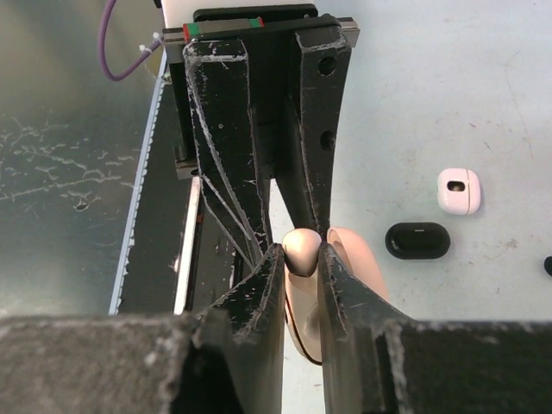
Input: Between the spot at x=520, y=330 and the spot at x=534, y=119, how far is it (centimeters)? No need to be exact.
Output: About 51 cm, straight-line.
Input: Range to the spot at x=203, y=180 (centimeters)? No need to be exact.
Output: Its depth is about 20 cm.
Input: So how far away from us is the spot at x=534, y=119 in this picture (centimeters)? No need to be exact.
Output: Estimated at 43 cm.
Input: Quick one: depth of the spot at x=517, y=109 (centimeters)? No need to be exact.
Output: It's about 44 cm away.
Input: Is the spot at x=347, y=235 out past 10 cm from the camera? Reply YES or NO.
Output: YES
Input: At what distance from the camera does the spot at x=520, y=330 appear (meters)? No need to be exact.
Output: It's 0.03 m away.
